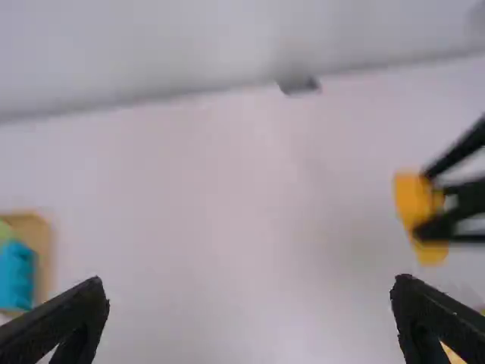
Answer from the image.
Q1. Is the teal block seen at (15, 275) positioned to the left or right of the gripper in this frame?
A: left
B: right
A1. A

Q2. Report the distance the teal block seen at (15, 275) lies ahead of the fingertips along the gripper's heading.
A: 84 mm
B: 132 mm
A2. B

